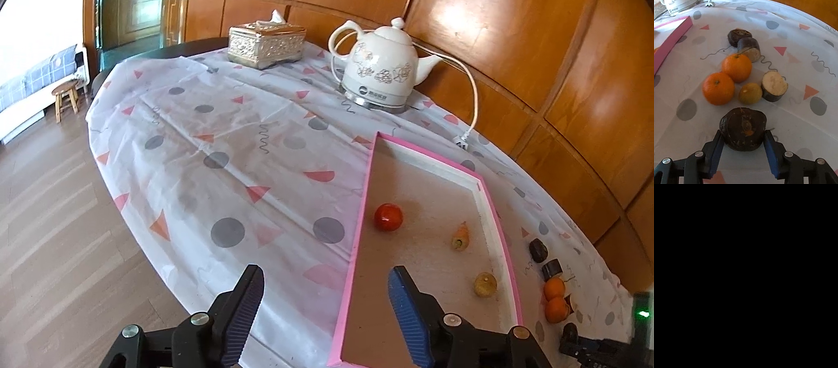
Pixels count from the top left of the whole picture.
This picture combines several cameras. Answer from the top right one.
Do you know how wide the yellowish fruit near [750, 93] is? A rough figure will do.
That'd be about 3 cm.
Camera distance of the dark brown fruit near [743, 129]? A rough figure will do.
Close to 11 cm.
